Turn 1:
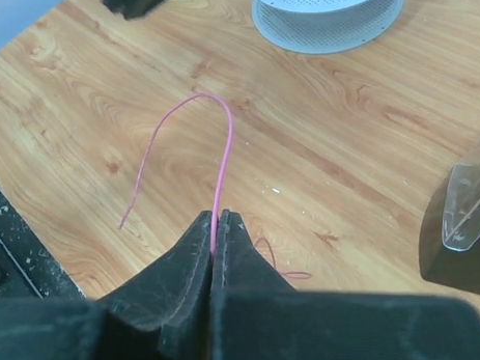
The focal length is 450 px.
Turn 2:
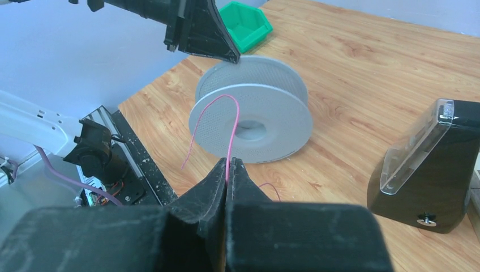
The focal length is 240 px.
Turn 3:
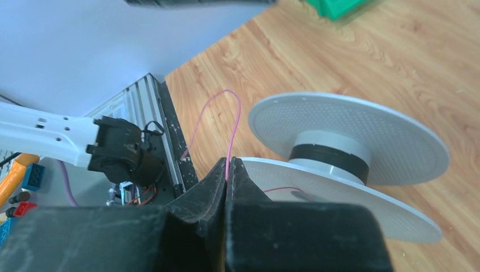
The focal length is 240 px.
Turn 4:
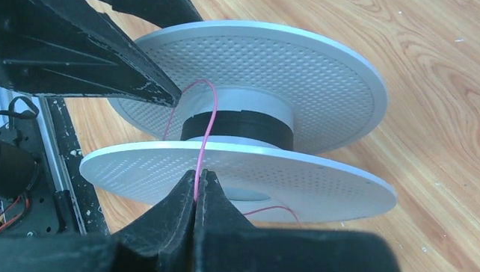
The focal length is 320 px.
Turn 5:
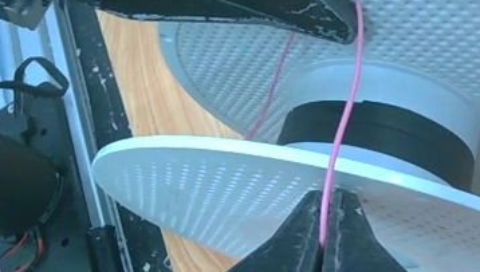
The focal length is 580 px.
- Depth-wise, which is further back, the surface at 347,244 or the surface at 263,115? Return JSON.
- {"estimate": "surface at 263,115"}
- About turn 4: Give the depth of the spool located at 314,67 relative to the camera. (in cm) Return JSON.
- {"estimate_cm": 17.1}
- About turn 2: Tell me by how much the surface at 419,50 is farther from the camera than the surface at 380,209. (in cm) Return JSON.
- {"estimate_cm": 19.1}
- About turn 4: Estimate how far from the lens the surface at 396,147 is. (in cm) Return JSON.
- {"estimate_cm": 30.6}
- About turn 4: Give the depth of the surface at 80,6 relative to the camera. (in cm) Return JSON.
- {"estimate_cm": 11.6}
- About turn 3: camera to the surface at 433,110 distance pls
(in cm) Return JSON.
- {"estimate_cm": 33.8}
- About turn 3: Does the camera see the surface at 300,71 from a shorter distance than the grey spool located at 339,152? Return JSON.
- {"estimate": false}
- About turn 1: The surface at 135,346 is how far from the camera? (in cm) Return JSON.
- {"estimate_cm": 4.4}
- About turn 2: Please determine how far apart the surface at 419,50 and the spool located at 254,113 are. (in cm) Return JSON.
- {"estimate_cm": 46.0}
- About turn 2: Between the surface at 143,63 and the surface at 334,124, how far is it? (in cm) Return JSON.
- {"estimate_cm": 60.1}
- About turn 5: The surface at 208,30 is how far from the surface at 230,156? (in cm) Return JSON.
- {"estimate_cm": 6.8}
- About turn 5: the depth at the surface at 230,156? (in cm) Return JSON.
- {"estimate_cm": 14.6}
